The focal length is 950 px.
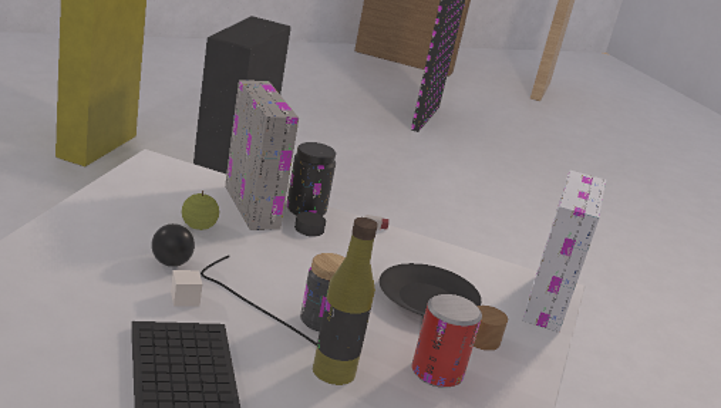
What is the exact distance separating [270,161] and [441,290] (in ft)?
1.142

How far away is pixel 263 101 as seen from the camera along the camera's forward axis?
157.9 cm

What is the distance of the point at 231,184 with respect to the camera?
170.5 centimetres

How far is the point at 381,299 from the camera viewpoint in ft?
4.873

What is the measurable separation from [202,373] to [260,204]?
1.472 ft

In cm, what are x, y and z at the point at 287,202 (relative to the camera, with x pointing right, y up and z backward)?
(-12.9, 0.3, -169.4)

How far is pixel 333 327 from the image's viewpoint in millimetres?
1227

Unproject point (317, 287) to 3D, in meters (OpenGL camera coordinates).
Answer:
(-0.060, -0.118, -1.335)

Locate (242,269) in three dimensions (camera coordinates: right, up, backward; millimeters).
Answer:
(-186, -103, -1487)

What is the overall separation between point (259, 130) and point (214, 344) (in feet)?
1.402

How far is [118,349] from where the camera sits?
123.9 centimetres

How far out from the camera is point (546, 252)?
4.767 feet

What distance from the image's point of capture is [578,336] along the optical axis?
2.785m

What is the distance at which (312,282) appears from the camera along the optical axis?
1340 millimetres

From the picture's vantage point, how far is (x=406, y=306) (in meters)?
1.457

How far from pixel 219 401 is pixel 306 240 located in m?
0.494
